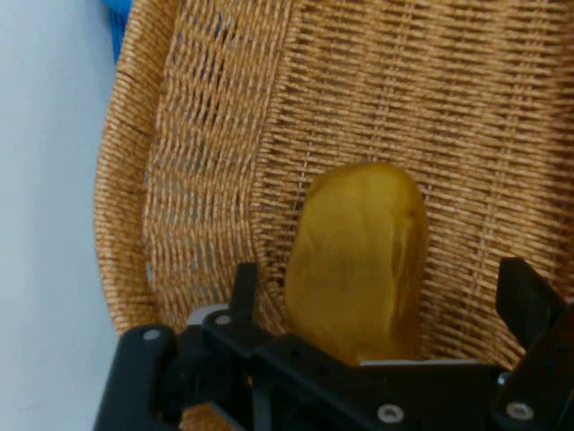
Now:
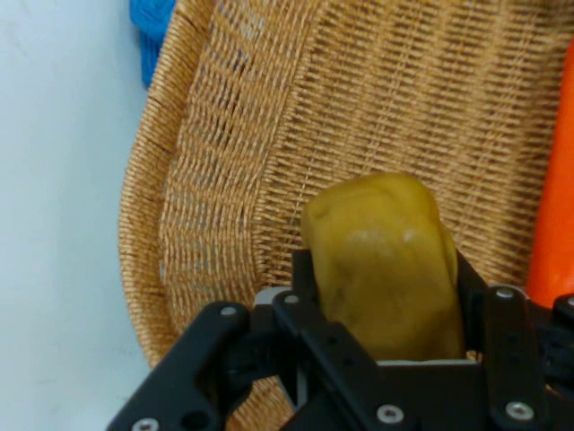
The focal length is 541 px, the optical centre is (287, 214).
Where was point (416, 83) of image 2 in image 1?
[426, 36]
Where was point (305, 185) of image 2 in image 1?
[307, 163]
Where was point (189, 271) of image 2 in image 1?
[182, 272]
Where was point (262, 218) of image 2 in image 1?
[261, 204]
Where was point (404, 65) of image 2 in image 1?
[411, 16]
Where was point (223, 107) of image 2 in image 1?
[206, 80]
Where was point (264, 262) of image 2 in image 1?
[267, 254]
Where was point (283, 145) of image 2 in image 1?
[279, 119]
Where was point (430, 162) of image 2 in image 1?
[451, 124]
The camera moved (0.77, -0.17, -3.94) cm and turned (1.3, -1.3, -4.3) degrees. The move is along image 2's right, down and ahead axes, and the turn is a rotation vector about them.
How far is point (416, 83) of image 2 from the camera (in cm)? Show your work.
Same point in image 1: (426, 36)
Lens distortion: small
Corrected for the turn = (426, 36) rotated by (-1.3, 1.3, 4.3) degrees = (451, 60)
Parallax in x = 451 - 416 = 35 px
Pixels from centre = 451 - 287 = 164 px
Depth = (focal length · move right - pixels from centre · move ahead) / parallax = (541 · 0.77 - 164 · (-3.94)) / 35 = (416.57 - (-646.16)) / 35 = 1062.73 / 35 = 30.4 cm
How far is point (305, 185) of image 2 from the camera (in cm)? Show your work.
Same point in image 1: (307, 163)
Lens distortion: small
Corrected for the turn = (307, 163) rotated by (-1.3, 1.3, 4.3) degrees = (323, 177)
Parallax in x = 323 - 305 = 18 px
Pixels from centre = 323 - 287 = 36 px
Depth = (focal length · move right - pixels from centre · move ahead) / parallax = (541 · 0.77 - 36 · (-3.94)) / 18 = (416.57 - (-141.84)) / 18 = 558.41 / 18 = 31.0 cm
